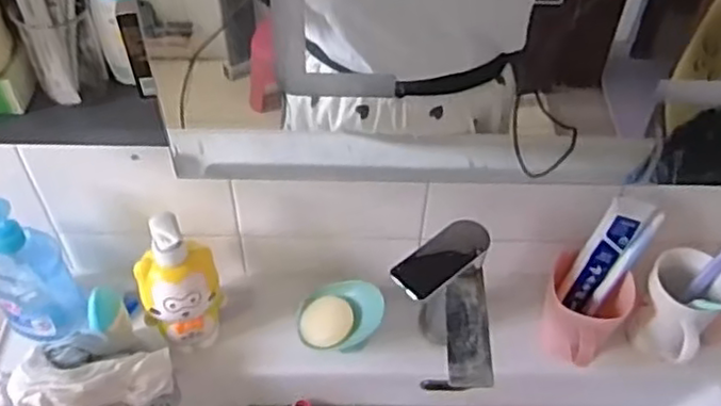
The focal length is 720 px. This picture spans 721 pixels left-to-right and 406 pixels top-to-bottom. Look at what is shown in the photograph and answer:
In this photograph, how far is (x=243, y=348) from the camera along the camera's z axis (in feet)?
2.636

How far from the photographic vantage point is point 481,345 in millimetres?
652

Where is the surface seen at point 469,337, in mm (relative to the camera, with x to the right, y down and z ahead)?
(100, 125, 660)

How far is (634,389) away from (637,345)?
0.049 m

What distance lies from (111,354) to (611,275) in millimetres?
525

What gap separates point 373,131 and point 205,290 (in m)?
0.391

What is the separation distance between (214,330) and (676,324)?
49.0 cm

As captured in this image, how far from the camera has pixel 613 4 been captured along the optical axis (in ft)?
6.919

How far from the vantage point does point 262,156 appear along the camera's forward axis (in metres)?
0.997

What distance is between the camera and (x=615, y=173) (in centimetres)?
98.2

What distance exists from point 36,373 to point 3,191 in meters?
0.298

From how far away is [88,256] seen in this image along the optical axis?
0.808 metres

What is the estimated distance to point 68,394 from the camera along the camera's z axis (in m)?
0.663

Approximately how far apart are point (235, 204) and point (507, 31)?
439 mm

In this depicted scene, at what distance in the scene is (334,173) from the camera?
102.1 cm

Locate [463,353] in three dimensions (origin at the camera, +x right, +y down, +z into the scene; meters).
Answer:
(0.094, 0.137, 0.650)

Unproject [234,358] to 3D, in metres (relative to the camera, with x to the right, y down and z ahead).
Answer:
(-0.142, 0.176, 0.804)

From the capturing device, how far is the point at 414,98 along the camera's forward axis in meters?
0.976
